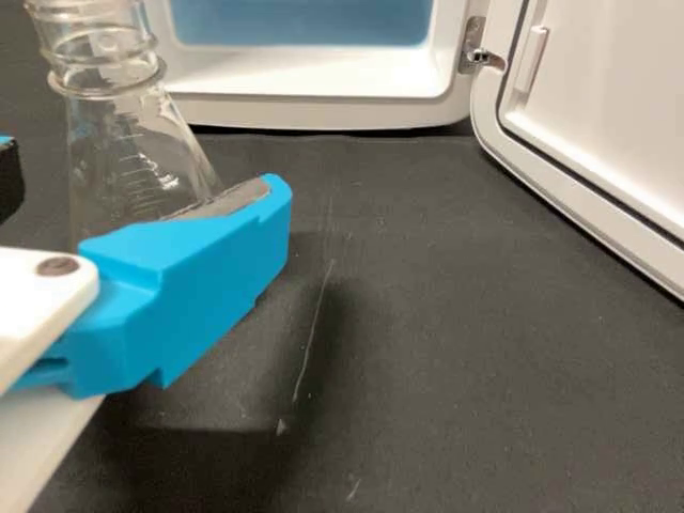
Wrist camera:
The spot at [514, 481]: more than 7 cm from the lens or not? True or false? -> True
